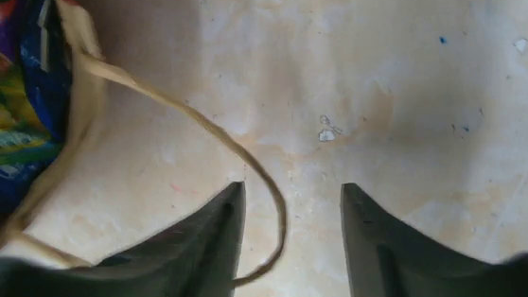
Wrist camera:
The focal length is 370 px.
- gripper needs to avoid the bag at pixel 82,87 — move left or right?
= right
- On which side of the thin brown loop handle at pixel 158,96 does the gripper appear in the picture, right or left?
= right
- With a forward move of 0.048 m, do the fingertips end up beyond where they'd be level with the bag at pixel 82,87?
= No
- Does a forward translation of 0.03 m leave the gripper's fingertips short of the point level with the thin brown loop handle at pixel 158,96?
= Yes
